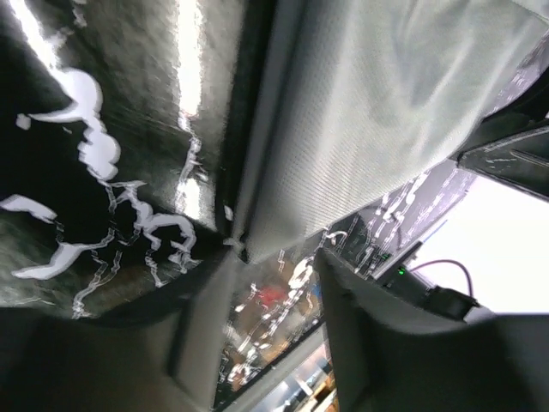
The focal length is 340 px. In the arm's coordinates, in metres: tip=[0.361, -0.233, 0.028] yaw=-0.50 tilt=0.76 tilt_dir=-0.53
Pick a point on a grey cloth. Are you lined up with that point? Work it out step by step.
Grey cloth: at (391, 81)
Where the gripper would land, going straight down: (270, 251)
Offset right in the image ≈ 0.067 m
Offset up in the image ≈ 0.056 m
Image right, in the arm's axes = (cos(yaw), sin(yaw)) = (cos(-0.50), sin(-0.50)) = (0.878, -0.479)
Image up, in the arm's axes = (-sin(yaw), cos(yaw)) = (0.479, 0.878)
Move = offset right · image right + offset up · image up = 0.067 · (0.878, -0.479) + 0.056 · (0.479, 0.878) = (0.086, 0.017) m
Target = tip + move = (0.361, -0.233) + (0.086, 0.017) = (0.447, -0.216) m
Distance to move = √(0.086² + 0.017²) = 0.088 m
Lined up (within 0.02 m)? 0.088 ≥ 0.02, so no
